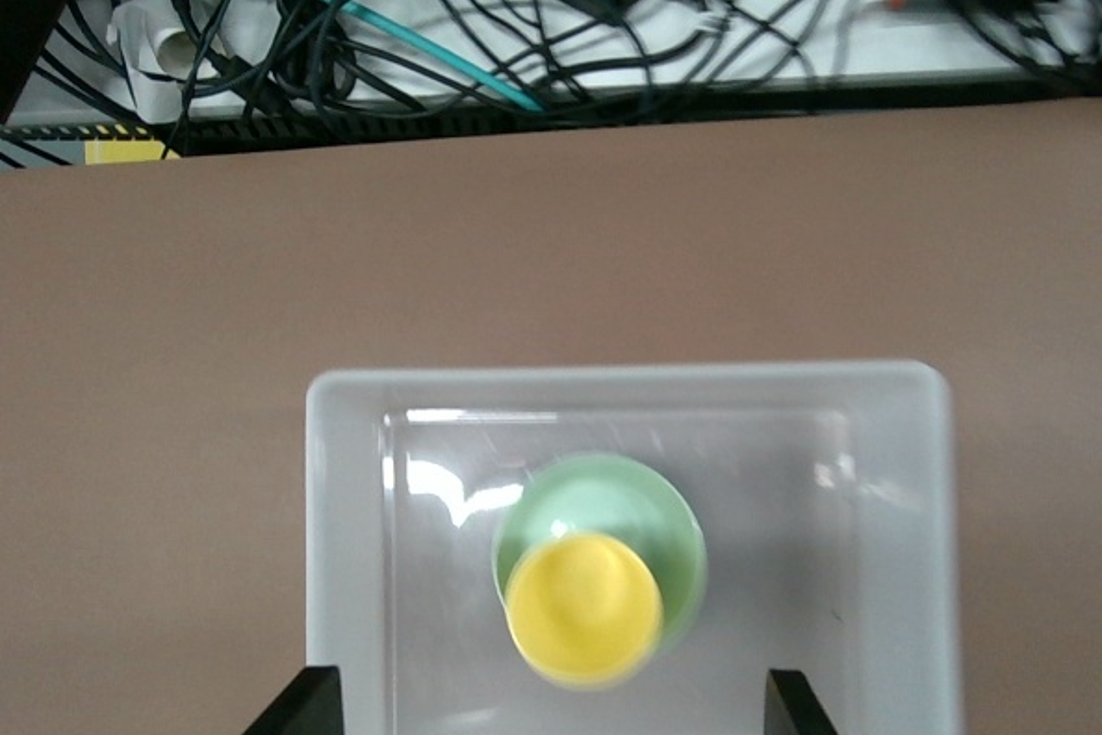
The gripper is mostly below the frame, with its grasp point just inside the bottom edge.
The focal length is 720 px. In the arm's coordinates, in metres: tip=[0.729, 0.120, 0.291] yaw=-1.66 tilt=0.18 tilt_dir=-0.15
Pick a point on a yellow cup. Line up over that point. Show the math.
Yellow cup: pixel (585, 611)
Where the gripper would land: (576, 600)
Gap right in the picture ≈ 0.005 m
Gap up in the picture ≈ -0.006 m
Picture right, in the arm's axes = (cos(yaw), sin(yaw)) = (cos(-1.66), sin(-1.66)) = (-0.089, -0.996)
Picture up, in the arm's axes = (-sin(yaw), cos(yaw)) = (0.996, -0.089)
Move = gap right × picture right + gap up × picture up = 0.005 × (-0.089, -0.996) + (-0.006) × (0.996, -0.089) = (-0.006, -0.004) m
Goal = tip + move = (0.729, 0.120) + (-0.006, -0.004) = (0.723, 0.116) m
Distance to move = √((-0.006)² + (-0.004)²) = 0.007 m
Lined up to begin with (within 0.02 m)? 0.007 < 0.02, so yes
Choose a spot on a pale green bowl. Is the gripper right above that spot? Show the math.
Pale green bowl: pixel (620, 518)
Where the gripper would land: (576, 600)
Gap right in the picture ≈ 0.025 m
Gap up in the picture ≈ 0.040 m
Picture right, in the arm's axes = (cos(yaw), sin(yaw)) = (cos(-1.66), sin(-1.66)) = (-0.089, -0.996)
Picture up, in the arm's axes = (-sin(yaw), cos(yaw)) = (0.996, -0.089)
Move = gap right × picture right + gap up × picture up = 0.025 × (-0.089, -0.996) + 0.040 × (0.996, -0.089) = (0.038, -0.028) m
Goal = tip + move = (0.729, 0.120) + (0.038, -0.028) = (0.767, 0.092) m
Distance to move = √(0.038² + (-0.028)²) = 0.047 m
Lined up (within 0.02 m)? 0.047 ≥ 0.02, so no
